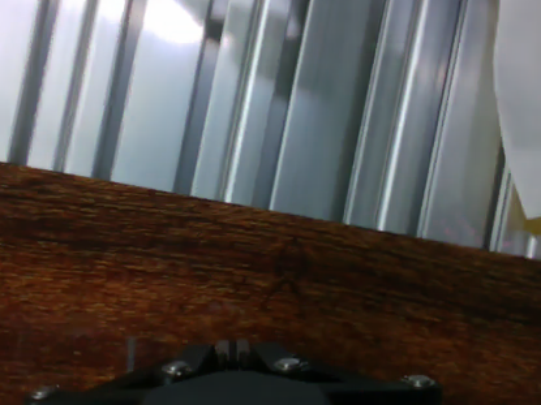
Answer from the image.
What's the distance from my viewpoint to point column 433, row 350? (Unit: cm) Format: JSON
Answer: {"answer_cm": 30.5}
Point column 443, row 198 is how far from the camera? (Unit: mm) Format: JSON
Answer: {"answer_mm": 308}
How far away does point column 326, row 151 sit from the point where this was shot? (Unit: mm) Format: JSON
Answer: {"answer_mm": 300}
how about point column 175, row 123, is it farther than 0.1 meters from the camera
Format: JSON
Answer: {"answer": true}
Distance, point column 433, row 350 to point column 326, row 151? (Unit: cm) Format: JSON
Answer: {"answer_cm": 11.4}
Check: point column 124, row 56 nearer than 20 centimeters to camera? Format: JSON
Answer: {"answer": false}
